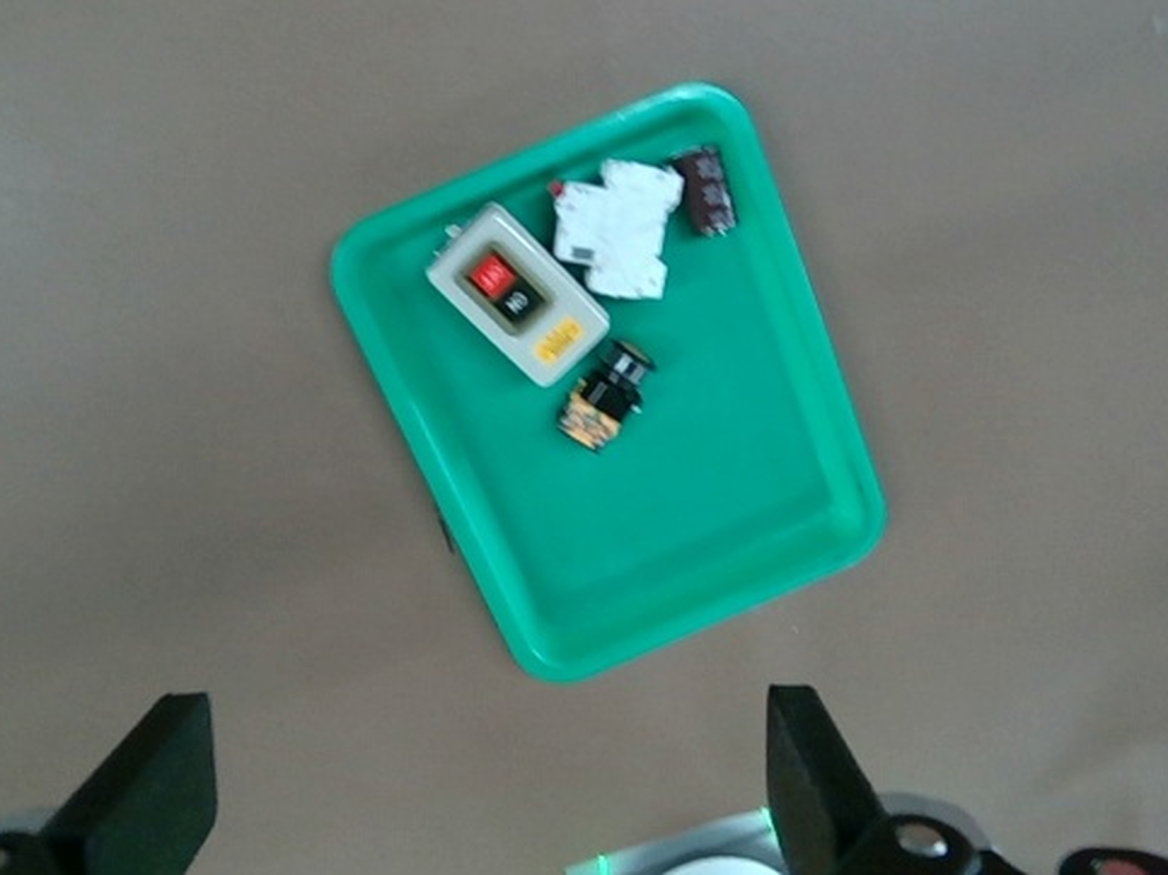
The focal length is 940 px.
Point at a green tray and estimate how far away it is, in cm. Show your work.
Pixel: (717, 535)
Opposite edges: (519, 153), (719, 622)
Apparent span = √((719 - 519)² + (622 - 153)²) = 510 px
Actual span ≈ 33.0 cm
Depth = focal length · actual span / apparent span = 940 · 33.0 / 510 = 60.8 cm
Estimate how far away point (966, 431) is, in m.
0.64
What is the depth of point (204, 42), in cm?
53.0
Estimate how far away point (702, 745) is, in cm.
67.6
